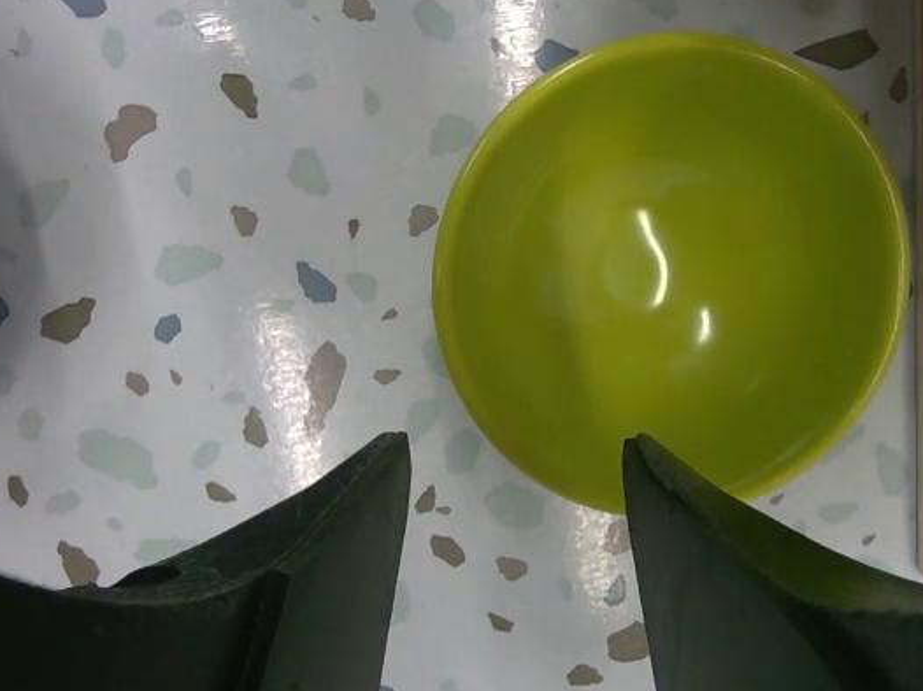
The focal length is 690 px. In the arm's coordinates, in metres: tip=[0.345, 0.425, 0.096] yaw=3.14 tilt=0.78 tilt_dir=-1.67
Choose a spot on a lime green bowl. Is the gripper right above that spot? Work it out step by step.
Lime green bowl: pixel (671, 251)
Where the gripper would land: (508, 436)
Offset right in the image ≈ 0.053 m
Offset up in the image ≈ 0.046 m
Image right, in the arm's axes = (cos(yaw), sin(yaw)) = (cos(3.14), sin(3.14)) = (-1.000, 0.002)
Image up, in the arm's axes = (-sin(yaw), cos(yaw)) = (-0.002, -1.000)
Move = offset right · image right + offset up · image up = 0.053 · (-1.000, 0.002) + 0.046 · (-0.002, -1.000) = (-0.053, -0.046) m
New position = tip + move = (0.345, 0.425) + (-0.053, -0.046) = (0.292, 0.379) m
Distance to move = √((-0.053)² + (-0.046)²) = 0.070 m
Lined up (within 0.02 m)? 0.070 ≥ 0.02, so no
